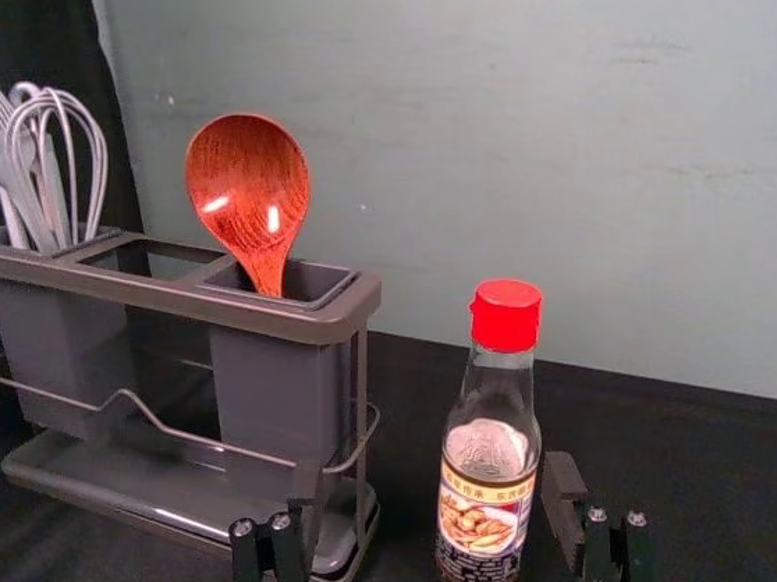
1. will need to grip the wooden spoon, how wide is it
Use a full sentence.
For the wooden spoon, the width is 0.057 m.
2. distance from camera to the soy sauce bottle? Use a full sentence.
The camera is separated from the soy sauce bottle by 0.244 m.
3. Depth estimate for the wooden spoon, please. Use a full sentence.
From the lens, the wooden spoon is about 0.279 m away.
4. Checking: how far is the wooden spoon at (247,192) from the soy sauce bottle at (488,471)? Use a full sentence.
Taking depth into account, the wooden spoon and the soy sauce bottle are 0.178 m apart.
